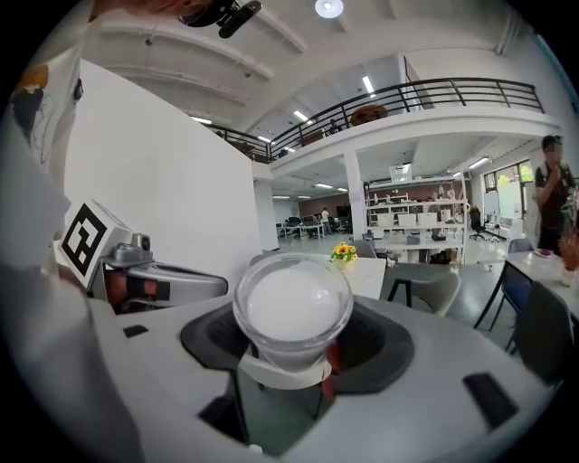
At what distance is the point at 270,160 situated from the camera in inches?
166.66

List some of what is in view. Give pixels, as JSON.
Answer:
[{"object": "clear plastic cup", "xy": [291, 307]}]

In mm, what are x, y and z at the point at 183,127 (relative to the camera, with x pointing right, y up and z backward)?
(-1148, 1062, -995)

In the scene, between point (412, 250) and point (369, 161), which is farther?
point (369, 161)

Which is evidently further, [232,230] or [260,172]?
[260,172]

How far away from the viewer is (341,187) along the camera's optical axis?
6.13m

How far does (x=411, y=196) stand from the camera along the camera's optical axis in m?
4.75

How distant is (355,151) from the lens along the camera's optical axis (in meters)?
2.48

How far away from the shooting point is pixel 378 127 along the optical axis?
6.421ft

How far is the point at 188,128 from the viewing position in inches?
41.34

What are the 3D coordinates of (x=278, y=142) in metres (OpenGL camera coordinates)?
(-0.518, 2.931, -4.179)

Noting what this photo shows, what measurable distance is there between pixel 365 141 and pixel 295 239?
5.43 m

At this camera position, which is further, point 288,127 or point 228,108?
point 288,127

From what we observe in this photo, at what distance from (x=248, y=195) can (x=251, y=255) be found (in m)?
0.80

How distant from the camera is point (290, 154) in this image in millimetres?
3407

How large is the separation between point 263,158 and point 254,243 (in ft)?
11.36

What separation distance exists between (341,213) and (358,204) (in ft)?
13.81

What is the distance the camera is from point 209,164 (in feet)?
4.21
